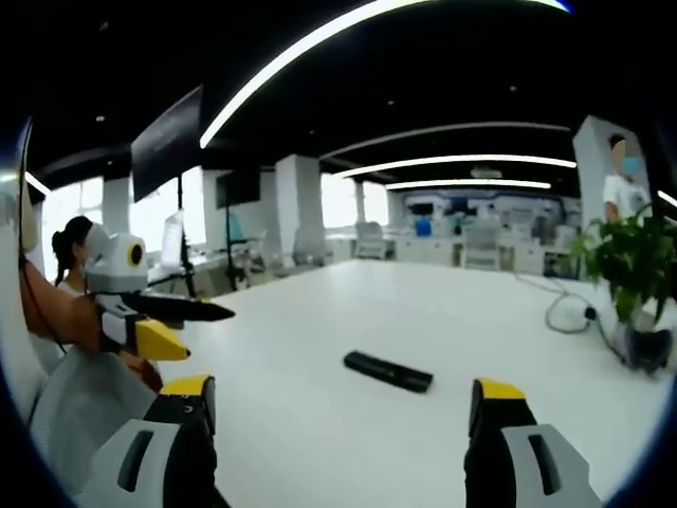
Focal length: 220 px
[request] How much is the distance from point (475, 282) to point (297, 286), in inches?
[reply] 27.6 in
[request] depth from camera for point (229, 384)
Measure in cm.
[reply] 29.3 cm
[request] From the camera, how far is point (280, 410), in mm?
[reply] 250 mm
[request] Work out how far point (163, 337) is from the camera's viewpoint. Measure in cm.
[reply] 11.6 cm
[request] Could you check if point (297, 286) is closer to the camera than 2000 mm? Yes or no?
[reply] Yes
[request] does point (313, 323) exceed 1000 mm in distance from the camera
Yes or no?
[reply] No
